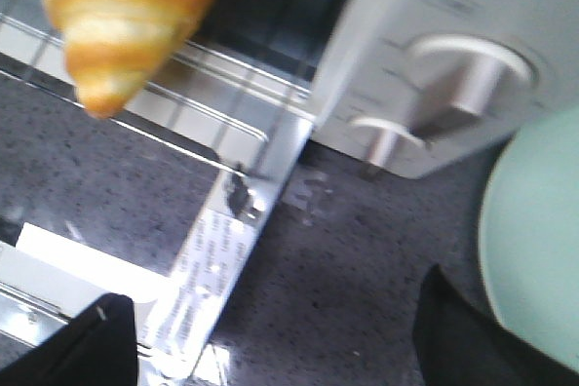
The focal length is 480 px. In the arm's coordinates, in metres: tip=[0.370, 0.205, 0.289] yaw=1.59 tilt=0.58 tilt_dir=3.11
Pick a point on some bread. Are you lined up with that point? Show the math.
Bread: pixel (123, 21)
Spot straight below the gripper: (266, 311)
Gap right in the image ≈ -0.055 m
Gap up in the image ≈ 0.115 m
Image right, in the arm's axes = (cos(yaw), sin(yaw)) = (cos(1.59), sin(1.59)) = (-0.019, 1.000)
Image up, in the arm's axes = (-sin(yaw), cos(yaw)) = (-1.000, -0.019)
Move = gap right × image right + gap up × image up = -0.055 × (-0.019, 1.000) + 0.115 × (-1.000, -0.019) = (-0.114, -0.057) m
Goal = tip + move = (0.370, 0.205) + (-0.114, -0.057) = (0.256, 0.148) m
Distance to move = √((-0.114)² + (-0.057)²) = 0.127 m
Lined up (within 0.02 m)? 0.127 ≥ 0.02, so no
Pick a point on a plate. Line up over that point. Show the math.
Plate: pixel (530, 209)
Spot straight below the gripper: (266, 311)
Gap right in the image ≈ 0.162 m
Gap up in the image ≈ 0.057 m
Image right, in the arm's axes = (cos(yaw), sin(yaw)) = (cos(1.59), sin(1.59)) = (-0.019, 1.000)
Image up, in the arm's axes = (-sin(yaw), cos(yaw)) = (-1.000, -0.019)
Move = gap right × image right + gap up × image up = 0.162 × (-0.019, 1.000) + 0.057 × (-1.000, -0.019) = (-0.060, 0.161) m
Goal = tip + move = (0.370, 0.205) + (-0.060, 0.161) = (0.310, 0.366) m
Distance to move = √((-0.060)² + 0.161²) = 0.172 m
Already lined up (within 0.02 m)? 0.172 ≥ 0.02, so no
